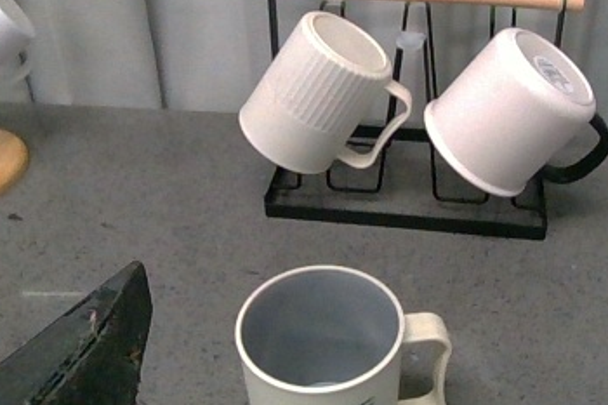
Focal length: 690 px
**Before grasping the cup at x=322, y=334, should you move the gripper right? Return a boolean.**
false

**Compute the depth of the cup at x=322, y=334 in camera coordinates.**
The cup at x=322, y=334 sits 15.7 inches from the camera.

